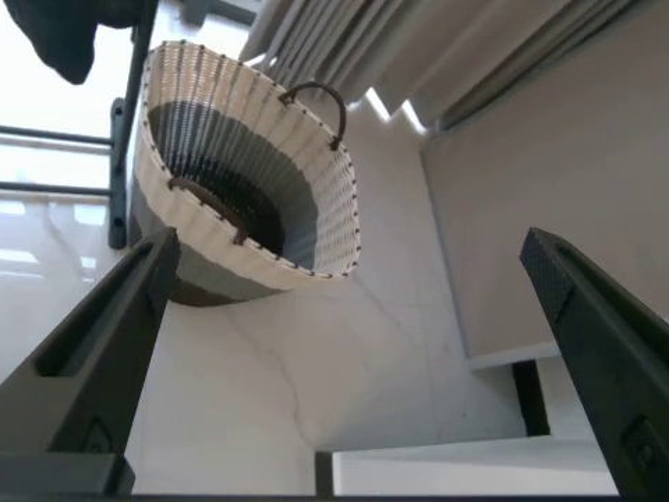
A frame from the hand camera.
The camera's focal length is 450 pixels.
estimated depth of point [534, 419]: 152.0 centimeters
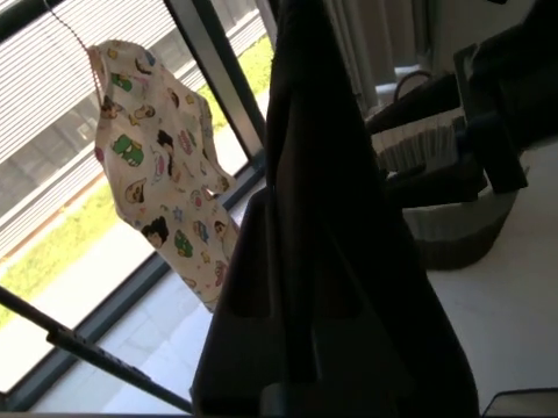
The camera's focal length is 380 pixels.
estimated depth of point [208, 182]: 81.8 centimeters
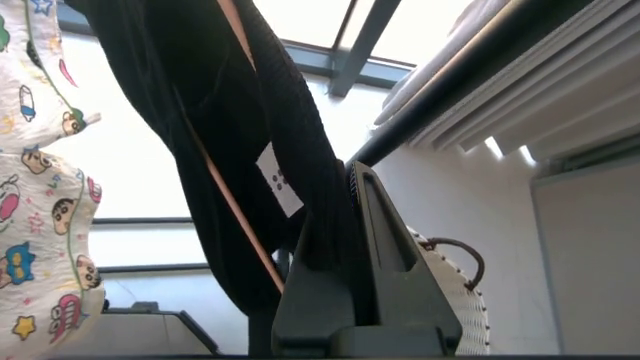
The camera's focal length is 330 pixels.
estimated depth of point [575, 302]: 117.3 centimeters
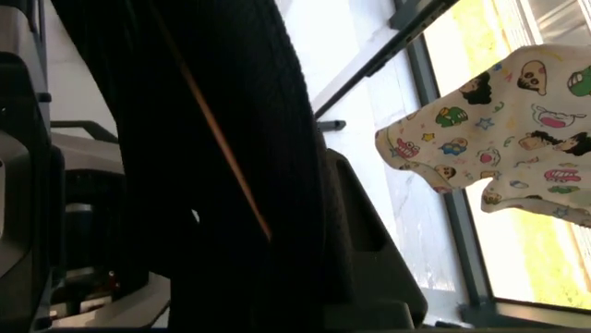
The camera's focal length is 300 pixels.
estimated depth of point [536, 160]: 53.6 centimeters
